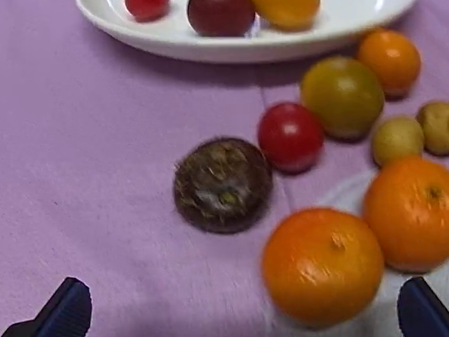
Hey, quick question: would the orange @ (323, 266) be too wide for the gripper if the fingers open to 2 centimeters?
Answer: Yes
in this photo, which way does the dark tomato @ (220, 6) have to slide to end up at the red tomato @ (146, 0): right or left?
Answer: Left
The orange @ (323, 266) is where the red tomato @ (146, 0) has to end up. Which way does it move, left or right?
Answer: Right
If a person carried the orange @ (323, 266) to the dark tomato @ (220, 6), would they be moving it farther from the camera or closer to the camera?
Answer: Farther
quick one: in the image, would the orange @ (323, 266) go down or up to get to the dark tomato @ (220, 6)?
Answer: Up
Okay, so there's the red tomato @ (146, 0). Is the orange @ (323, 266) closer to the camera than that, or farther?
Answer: Closer
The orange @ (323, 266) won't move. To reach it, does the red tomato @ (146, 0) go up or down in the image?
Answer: Down
